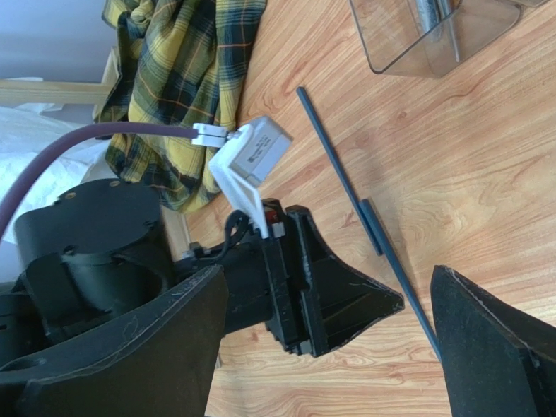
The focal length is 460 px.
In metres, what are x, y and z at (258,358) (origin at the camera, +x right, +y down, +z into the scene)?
(-0.024, 0.199, 0.604)

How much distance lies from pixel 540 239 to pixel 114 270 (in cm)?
24.3

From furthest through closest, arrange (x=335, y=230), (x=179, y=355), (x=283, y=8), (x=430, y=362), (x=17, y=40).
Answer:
1. (x=17, y=40)
2. (x=283, y=8)
3. (x=335, y=230)
4. (x=430, y=362)
5. (x=179, y=355)

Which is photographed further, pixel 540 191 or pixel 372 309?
pixel 372 309

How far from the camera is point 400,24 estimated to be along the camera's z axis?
1.127 feet

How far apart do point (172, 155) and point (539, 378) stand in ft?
1.929

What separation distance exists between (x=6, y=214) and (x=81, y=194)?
0.109 ft

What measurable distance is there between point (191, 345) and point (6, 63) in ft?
3.169

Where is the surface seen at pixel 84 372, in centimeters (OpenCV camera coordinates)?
(-2.8, 2.4, 6.9)

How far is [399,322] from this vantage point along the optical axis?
0.376 metres

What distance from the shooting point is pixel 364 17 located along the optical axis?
0.315 metres

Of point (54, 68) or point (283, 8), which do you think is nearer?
point (283, 8)

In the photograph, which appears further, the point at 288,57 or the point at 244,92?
the point at 244,92

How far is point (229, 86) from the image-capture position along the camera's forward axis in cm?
54.5

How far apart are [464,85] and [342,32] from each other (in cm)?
14.1

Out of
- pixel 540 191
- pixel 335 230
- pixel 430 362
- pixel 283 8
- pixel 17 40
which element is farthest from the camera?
pixel 17 40

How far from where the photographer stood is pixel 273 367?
57.2cm

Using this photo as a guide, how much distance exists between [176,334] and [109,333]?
0.015 meters

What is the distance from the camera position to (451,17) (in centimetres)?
23.9

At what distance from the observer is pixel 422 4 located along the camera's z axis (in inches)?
12.55

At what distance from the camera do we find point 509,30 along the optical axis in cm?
27.0

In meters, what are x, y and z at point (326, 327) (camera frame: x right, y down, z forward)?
(0.034, 0.081, 0.305)

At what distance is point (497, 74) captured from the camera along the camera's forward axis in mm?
279
